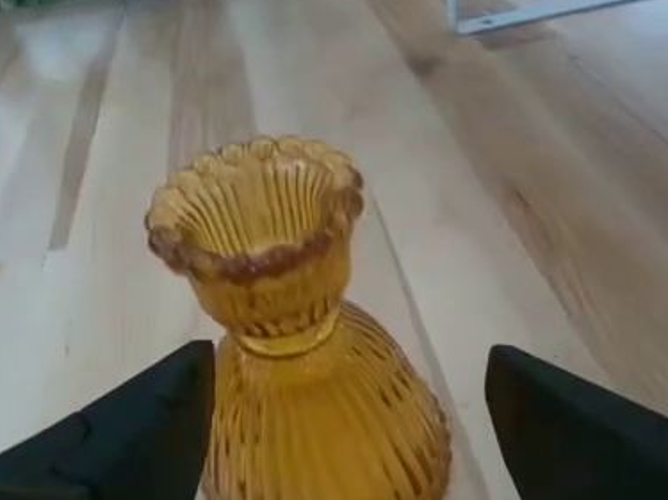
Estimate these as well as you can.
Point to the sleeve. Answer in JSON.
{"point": null}
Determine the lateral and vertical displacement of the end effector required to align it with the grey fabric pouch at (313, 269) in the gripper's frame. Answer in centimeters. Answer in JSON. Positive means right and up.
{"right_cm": null, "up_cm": null}
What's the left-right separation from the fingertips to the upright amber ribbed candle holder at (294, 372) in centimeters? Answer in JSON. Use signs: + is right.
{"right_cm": -1.2}
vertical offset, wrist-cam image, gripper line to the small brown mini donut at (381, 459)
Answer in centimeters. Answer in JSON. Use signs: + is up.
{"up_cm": null}
